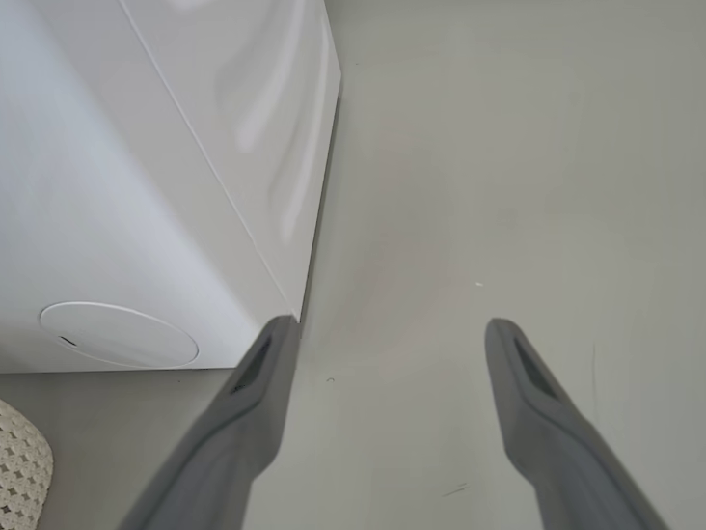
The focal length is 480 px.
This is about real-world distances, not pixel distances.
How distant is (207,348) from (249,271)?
0.08 m

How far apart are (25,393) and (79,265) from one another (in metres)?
0.25

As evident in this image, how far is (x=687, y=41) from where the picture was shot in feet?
1.82

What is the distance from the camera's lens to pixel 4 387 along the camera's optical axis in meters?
0.45

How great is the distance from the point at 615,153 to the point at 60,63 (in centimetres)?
47.8

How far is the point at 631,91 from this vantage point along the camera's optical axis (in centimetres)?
52.1

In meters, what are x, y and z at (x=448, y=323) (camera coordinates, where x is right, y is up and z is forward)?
(0.079, -0.048, 0.396)

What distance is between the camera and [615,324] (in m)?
0.37

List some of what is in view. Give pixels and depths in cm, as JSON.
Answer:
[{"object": "washing machine", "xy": [2, 149], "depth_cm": 19.8}]

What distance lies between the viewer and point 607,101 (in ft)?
1.70

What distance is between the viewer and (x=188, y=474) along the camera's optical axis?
2.61 inches

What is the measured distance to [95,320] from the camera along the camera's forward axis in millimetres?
324

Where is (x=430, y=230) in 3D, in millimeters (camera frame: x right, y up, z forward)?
(74, 34, 460)

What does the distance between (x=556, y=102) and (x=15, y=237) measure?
52.4cm

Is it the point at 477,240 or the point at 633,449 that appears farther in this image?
the point at 477,240

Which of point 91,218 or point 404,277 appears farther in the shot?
point 404,277

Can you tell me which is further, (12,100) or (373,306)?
(373,306)

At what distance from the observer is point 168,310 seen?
0.999 ft
